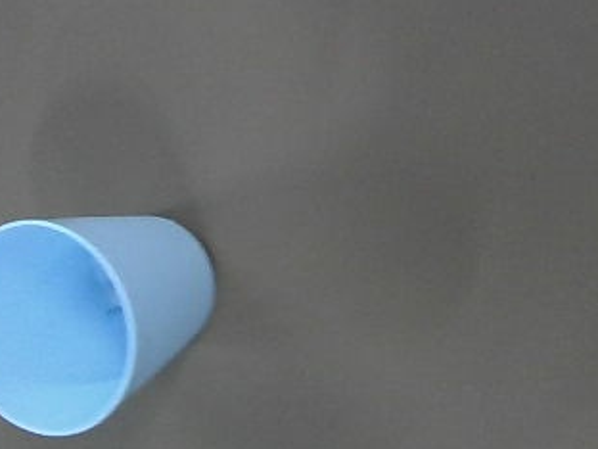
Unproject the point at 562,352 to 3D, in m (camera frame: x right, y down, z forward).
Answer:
(0.094, 0.045, 0.324)

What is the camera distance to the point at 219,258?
14.54 inches

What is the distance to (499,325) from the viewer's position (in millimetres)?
331

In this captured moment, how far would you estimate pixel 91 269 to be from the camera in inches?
14.72

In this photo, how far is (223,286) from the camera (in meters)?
0.370

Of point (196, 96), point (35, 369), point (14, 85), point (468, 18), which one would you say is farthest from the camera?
point (14, 85)

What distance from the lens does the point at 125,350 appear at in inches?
14.66

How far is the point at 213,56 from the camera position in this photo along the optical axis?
0.358m

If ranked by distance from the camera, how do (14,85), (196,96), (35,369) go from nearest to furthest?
(35,369)
(196,96)
(14,85)

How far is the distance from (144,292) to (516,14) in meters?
0.163

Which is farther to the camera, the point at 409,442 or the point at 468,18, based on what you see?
the point at 409,442

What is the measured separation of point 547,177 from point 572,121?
2.1 centimetres

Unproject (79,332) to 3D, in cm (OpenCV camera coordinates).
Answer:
(-9.0, 4.4, 36.6)

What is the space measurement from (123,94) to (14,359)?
118 millimetres

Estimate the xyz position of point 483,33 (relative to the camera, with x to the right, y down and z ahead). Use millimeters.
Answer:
(67, -69, 318)

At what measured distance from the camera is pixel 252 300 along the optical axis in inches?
14.43

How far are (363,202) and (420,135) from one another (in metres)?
0.035

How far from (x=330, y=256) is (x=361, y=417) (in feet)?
0.212

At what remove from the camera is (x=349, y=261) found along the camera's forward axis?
34.9cm

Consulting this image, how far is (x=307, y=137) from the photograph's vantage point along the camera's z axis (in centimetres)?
34.8

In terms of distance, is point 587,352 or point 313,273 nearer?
point 587,352

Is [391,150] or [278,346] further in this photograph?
[278,346]

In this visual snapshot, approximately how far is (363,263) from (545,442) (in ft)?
0.302
